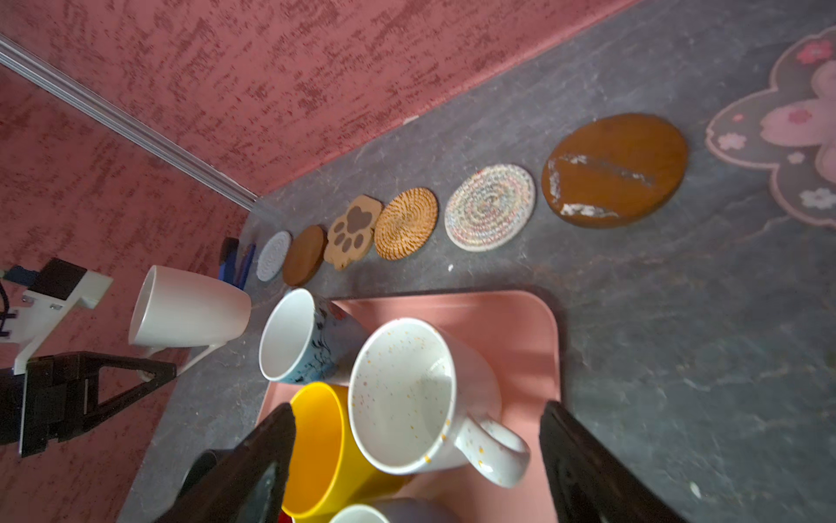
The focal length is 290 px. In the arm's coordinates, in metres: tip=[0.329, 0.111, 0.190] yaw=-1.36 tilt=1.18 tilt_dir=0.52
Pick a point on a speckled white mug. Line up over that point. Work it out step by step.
Speckled white mug: at (406, 395)
Spot straight below the gripper: (509, 440)
Error right in the image ≈ -0.106 m
Error up in the image ≈ 0.041 m
Image right, in the arm's axes = (cos(yaw), sin(yaw)) = (cos(-1.36), sin(-1.36)) = (0.209, -0.978)
Image up, in the arm's axes = (-sin(yaw), cos(yaw)) = (0.978, 0.209)
Move = error right × image right + error up × image up = -0.106 × (0.209, -0.978) + 0.041 × (0.978, 0.209) = (0.018, 0.112) m
Goal = tip + move = (0.329, 0.111) + (0.018, 0.112) = (0.347, 0.223) m
Length of the move = √(0.018² + 0.112²) = 0.113 m
Already lined up (within 0.02 m)? 0.113 ≥ 0.02, so no
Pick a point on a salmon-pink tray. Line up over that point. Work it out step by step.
Salmon-pink tray: at (498, 312)
Spot straight below the gripper: (509, 440)
Error right in the image ≈ -0.020 m
Error up in the image ≈ 0.102 m
Image right, in the arm's axes = (cos(yaw), sin(yaw)) = (cos(-1.36), sin(-1.36)) = (0.209, -0.978)
Image up, in the arm's axes = (-sin(yaw), cos(yaw)) = (0.978, 0.209)
Move = error right × image right + error up × image up = -0.020 × (0.209, -0.978) + 0.102 × (0.978, 0.209) = (0.096, 0.041) m
Goal = tip + move = (0.329, 0.111) + (0.096, 0.041) = (0.425, 0.152) m
Length of the move = √(0.096² + 0.041²) = 0.104 m
Already lined up (within 0.02 m)? 0.104 ≥ 0.02, so no
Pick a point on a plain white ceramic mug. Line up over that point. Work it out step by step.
Plain white ceramic mug: at (189, 308)
Spot straight below the gripper: (509, 440)
Error right in the image ≈ -0.310 m
Error up in the image ≈ 0.127 m
Image right, in the arm's axes = (cos(yaw), sin(yaw)) = (cos(-1.36), sin(-1.36)) = (0.209, -0.978)
Image up, in the arm's axes = (-sin(yaw), cos(yaw)) = (0.978, 0.209)
Move = error right × image right + error up × image up = -0.310 × (0.209, -0.978) + 0.127 × (0.978, 0.209) = (0.059, 0.330) m
Goal = tip + move = (0.329, 0.111) + (0.059, 0.330) = (0.388, 0.441) m
Length of the move = √(0.059² + 0.330²) = 0.335 m
Already lined up (within 0.02 m)? 0.335 ≥ 0.02, so no
